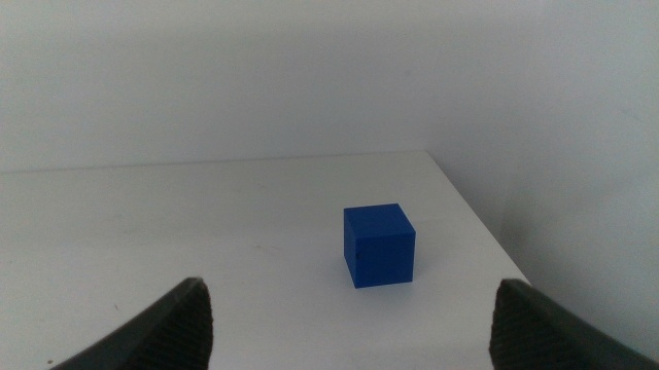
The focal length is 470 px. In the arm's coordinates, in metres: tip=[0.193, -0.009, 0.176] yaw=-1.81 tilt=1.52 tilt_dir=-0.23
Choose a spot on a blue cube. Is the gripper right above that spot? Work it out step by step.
Blue cube: at (378, 230)
Spot straight below the gripper: below the picture
Error right in the picture ≈ 0.031 m
Error up in the picture ≈ 0.242 m
Picture right, in the arm's axes = (cos(yaw), sin(yaw)) = (cos(-1.81), sin(-1.81)) = (-0.237, -0.972)
Picture up, in the arm's axes = (-sin(yaw), cos(yaw)) = (0.972, -0.237)
Move = error right × picture right + error up × picture up = 0.031 × (-0.237, -0.972) + 0.242 × (0.972, -0.237) = (0.228, -0.087) m
New position = tip + move = (0.193, -0.009) + (0.228, -0.087) = (0.421, -0.096) m
Length of the move = √(0.228² + (-0.087)²) = 0.244 m
Lined up (within 0.02 m)? 0.244 ≥ 0.02, so no
